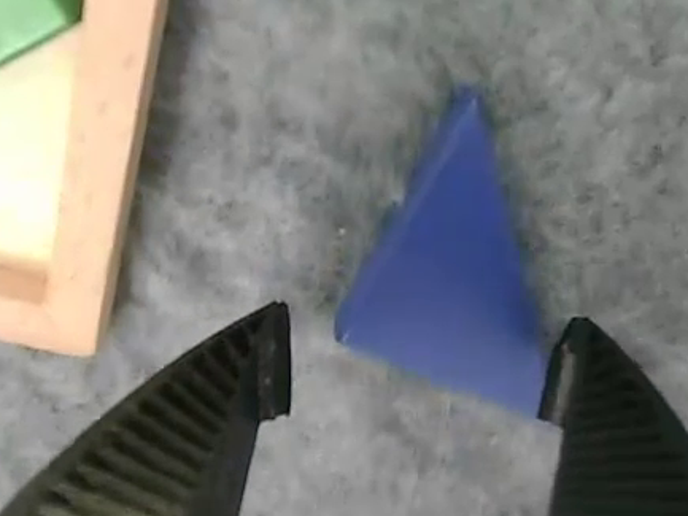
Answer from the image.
The distance between the lens and the dark blue triangle near (444, 265) is 11.7 cm.
From the viewpoint of this photo, the point at (382, 197) is 12.5 cm away.
The vector from the point at (255, 165) to the point at (598, 265) has a length of 6.3 cm.
The actual distance between the dark blue triangle near (444, 265) and the point at (382, 197) is close to 1.7 cm.
The depth at the point at (255, 165) is 12.2 cm.
The distance between the camera and the point at (496, 88) comes out to 11.6 cm.
